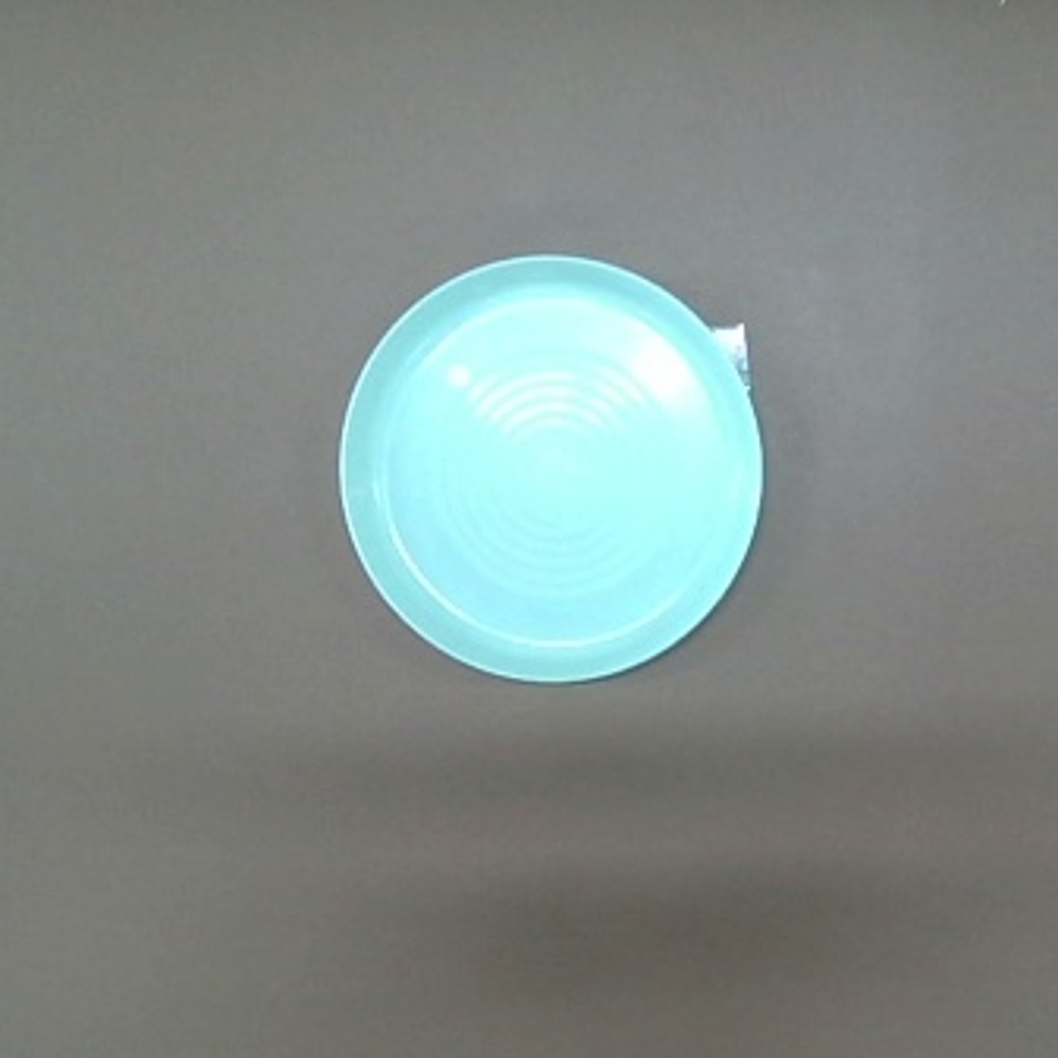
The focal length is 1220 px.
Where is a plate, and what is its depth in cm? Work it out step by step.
Position in the image: (547, 434)
Opposite edges: (340, 469), (761, 469)
Size in pixels = 761 - 340 = 421 px
Actual size ≈ 18.6 cm
Depth = focal length · actual size / size in pixels = 1220 · 18.6 / 421 = 53.9 cm
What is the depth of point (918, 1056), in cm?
57.5
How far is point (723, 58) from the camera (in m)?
0.53
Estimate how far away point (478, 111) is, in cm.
53.0
